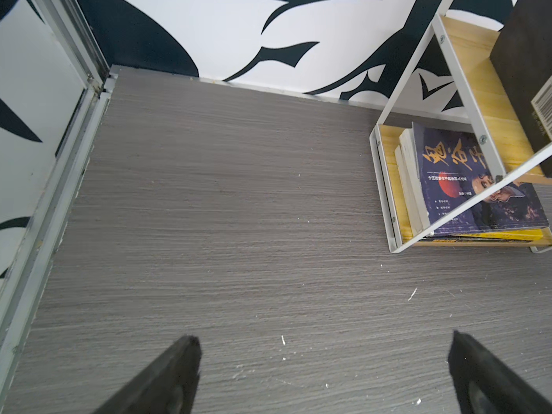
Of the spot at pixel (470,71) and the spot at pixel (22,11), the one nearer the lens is the spot at pixel (470,71).
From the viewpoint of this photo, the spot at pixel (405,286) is 35 cm away.
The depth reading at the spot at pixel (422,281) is 35 cm.
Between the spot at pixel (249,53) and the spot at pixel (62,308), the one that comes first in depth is the spot at pixel (62,308).
